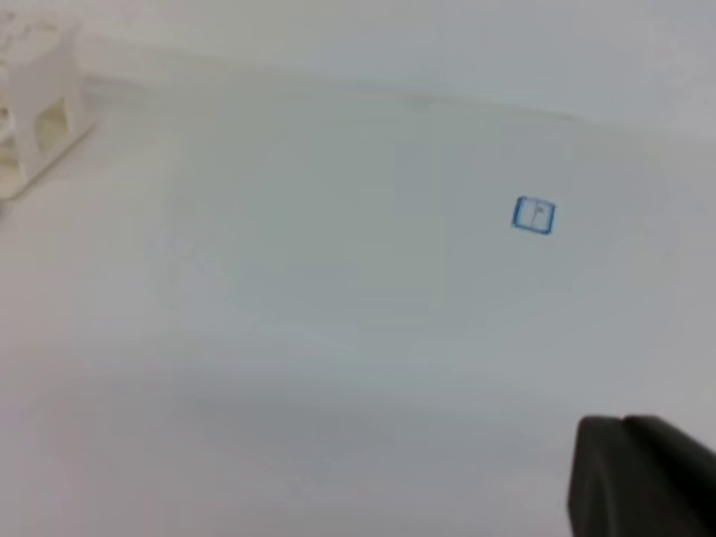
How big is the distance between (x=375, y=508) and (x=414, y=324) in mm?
112

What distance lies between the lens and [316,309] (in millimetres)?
358

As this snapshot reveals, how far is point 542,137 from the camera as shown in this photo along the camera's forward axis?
0.543 metres

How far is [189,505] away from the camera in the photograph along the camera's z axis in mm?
266

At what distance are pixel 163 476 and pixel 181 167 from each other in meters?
0.228

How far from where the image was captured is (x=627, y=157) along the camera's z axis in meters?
0.538

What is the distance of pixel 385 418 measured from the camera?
312 mm

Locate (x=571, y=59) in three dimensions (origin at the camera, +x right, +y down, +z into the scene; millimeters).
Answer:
(179, -182, 546)

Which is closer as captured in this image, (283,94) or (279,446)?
(279,446)

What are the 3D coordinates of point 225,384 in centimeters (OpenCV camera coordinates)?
(-5.5, 4.4, 31.2)

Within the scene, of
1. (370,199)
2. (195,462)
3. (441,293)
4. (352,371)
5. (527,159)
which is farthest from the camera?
(527,159)

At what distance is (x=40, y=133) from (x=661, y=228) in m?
0.408

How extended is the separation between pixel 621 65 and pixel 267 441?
433mm

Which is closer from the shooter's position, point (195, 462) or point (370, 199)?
point (195, 462)

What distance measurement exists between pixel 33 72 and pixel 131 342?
16.7 centimetres

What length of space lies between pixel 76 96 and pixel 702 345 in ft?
1.294

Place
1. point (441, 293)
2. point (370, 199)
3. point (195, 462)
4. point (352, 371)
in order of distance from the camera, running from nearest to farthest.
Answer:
point (195, 462)
point (352, 371)
point (441, 293)
point (370, 199)

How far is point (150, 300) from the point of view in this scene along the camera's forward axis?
1.131ft

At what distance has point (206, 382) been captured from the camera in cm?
31.1

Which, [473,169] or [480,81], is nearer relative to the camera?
[473,169]

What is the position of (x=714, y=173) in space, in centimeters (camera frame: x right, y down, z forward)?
(29.0, -9.0, 53.9)

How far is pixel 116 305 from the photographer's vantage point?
33.9cm

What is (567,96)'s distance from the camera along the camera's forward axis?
56.6cm
